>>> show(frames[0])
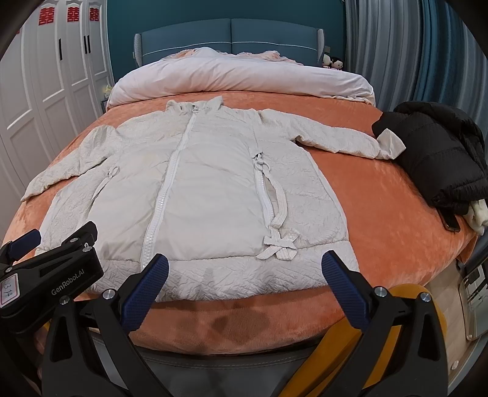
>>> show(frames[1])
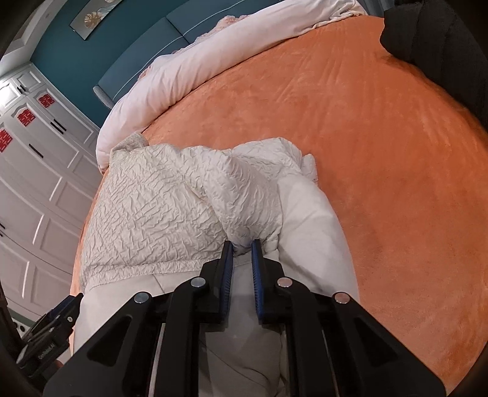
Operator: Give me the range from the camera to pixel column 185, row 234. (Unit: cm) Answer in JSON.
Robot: {"value_cm": 13.3}
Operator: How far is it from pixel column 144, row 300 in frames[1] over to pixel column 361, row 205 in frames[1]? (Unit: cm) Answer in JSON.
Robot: {"value_cm": 16.1}
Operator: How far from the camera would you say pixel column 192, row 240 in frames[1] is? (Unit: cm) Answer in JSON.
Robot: {"value_cm": 13.2}
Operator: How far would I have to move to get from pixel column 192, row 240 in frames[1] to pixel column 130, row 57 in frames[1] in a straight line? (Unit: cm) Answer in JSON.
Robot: {"value_cm": 182.2}
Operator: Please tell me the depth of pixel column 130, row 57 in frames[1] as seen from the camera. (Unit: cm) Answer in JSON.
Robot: {"value_cm": 104.9}
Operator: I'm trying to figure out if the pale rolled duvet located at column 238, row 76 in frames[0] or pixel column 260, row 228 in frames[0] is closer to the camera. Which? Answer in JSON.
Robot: {"value": "pixel column 260, row 228 in frames[0]"}
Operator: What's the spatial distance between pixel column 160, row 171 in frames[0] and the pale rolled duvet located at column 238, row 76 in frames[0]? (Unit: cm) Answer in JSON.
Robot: {"value_cm": 77.4}
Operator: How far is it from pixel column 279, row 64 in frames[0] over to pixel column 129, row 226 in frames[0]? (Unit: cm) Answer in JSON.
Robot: {"value_cm": 101.4}
